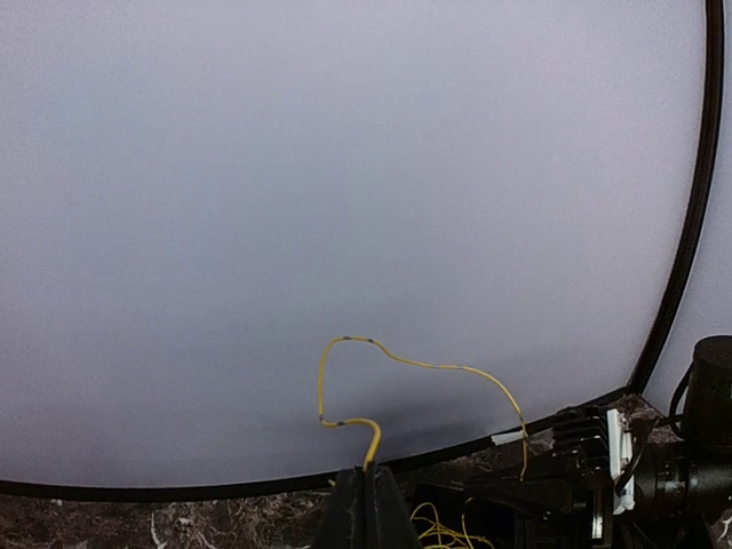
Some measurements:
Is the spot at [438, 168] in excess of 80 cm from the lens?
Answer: No.
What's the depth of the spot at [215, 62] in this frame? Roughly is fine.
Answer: 27 cm.
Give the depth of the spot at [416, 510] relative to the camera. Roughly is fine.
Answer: 34 cm.
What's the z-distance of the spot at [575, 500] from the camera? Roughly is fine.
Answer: 18 cm.
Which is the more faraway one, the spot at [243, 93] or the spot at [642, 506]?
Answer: The spot at [243, 93].
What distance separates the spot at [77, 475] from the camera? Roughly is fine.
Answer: 36 cm.
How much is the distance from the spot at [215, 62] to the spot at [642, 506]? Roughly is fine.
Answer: 44 cm.
